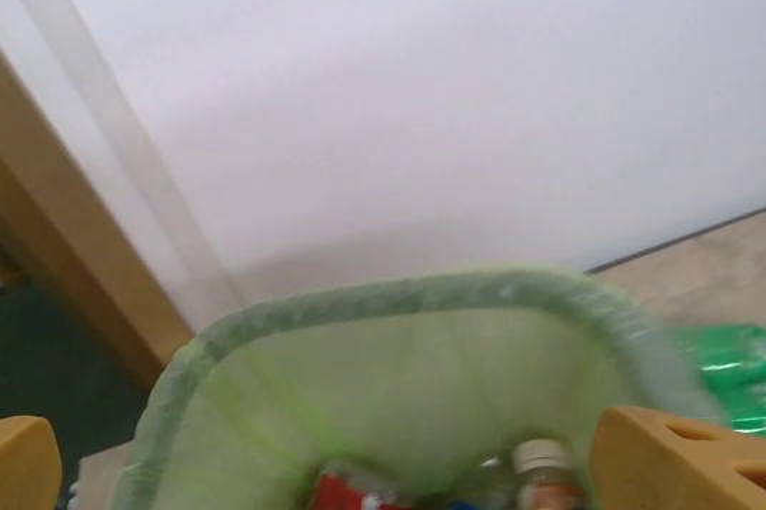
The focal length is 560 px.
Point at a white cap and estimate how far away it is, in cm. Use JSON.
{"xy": [535, 453], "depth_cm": 34.0}
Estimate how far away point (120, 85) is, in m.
0.430
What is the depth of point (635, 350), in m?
0.240
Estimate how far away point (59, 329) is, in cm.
190.1
